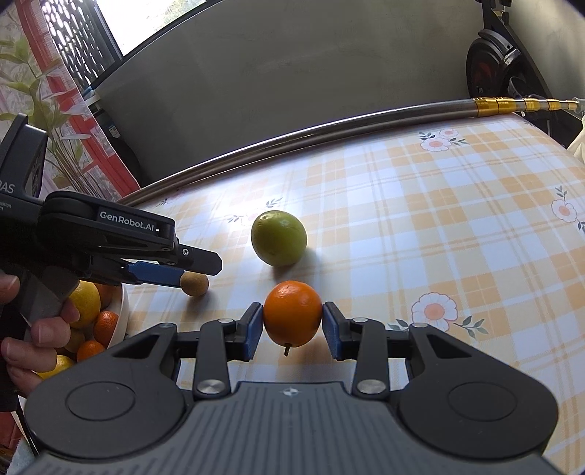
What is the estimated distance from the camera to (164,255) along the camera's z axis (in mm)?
168

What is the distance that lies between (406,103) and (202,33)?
42.89 inches

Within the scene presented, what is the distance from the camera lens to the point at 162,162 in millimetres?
1576

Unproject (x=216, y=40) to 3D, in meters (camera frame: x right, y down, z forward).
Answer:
(-0.367, -1.003, 1.045)

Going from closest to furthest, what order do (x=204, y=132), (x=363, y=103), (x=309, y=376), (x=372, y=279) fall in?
(x=309, y=376) < (x=372, y=279) < (x=363, y=103) < (x=204, y=132)

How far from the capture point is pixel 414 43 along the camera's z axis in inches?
36.75

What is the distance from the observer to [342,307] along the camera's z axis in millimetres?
186

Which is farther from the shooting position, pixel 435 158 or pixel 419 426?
pixel 435 158

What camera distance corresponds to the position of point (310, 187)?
1.022ft

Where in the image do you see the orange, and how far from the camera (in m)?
(293, 312), 0.125 m

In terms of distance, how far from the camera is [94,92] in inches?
47.37

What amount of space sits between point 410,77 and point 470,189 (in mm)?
1204

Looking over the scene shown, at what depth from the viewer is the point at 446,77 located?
100.4 cm

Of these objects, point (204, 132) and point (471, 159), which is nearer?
point (471, 159)

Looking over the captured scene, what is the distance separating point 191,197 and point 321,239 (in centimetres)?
27.4

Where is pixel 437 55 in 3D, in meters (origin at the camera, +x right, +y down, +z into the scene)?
(0.707, -0.897, 0.942)

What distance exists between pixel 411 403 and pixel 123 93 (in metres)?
1.84

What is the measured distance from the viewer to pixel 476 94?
0.86 meters
